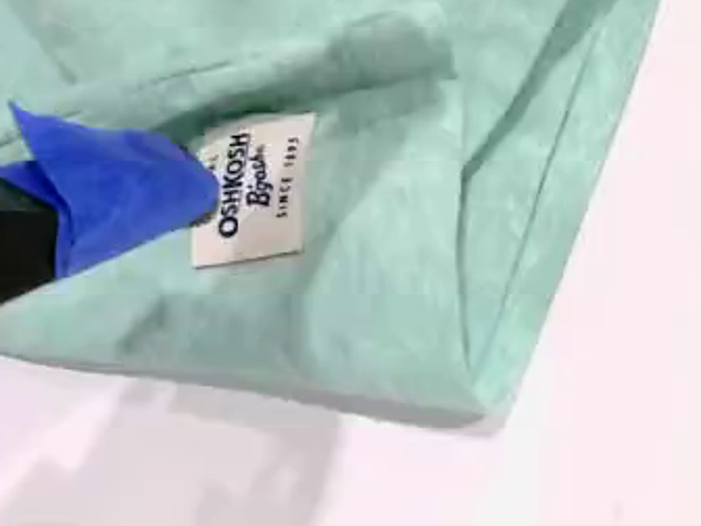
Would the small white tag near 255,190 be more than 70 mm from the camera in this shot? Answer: yes
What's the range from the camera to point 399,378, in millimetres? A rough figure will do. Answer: Estimated at 120 mm.
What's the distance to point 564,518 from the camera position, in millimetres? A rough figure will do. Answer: Around 122 mm.
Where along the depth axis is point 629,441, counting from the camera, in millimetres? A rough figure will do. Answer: It's roughly 121 mm from the lens.
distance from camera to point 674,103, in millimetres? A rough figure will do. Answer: Roughly 128 mm.
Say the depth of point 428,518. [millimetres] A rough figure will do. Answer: Looks like 127 mm.
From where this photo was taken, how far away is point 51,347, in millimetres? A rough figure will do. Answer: The depth is 144 mm.
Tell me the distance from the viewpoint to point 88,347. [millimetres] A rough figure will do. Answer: It's roughly 141 mm from the lens.
